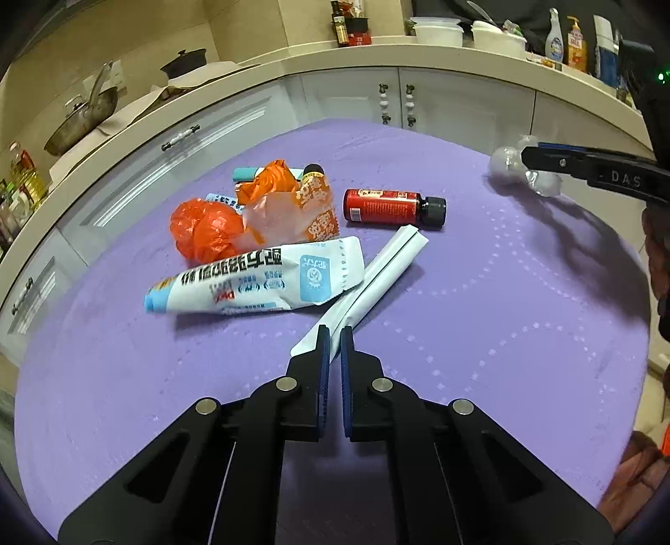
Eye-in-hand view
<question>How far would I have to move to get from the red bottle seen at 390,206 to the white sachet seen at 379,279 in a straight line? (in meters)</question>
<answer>0.060m</answer>
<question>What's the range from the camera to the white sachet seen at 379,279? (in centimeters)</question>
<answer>13.7cm</answer>
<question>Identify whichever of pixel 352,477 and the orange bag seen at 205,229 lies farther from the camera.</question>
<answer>the orange bag seen at 205,229</answer>
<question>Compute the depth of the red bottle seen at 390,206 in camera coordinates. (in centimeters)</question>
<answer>17.0cm</answer>
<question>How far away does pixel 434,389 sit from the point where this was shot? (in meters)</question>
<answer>0.108m</answer>
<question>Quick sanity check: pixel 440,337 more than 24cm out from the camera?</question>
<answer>no</answer>
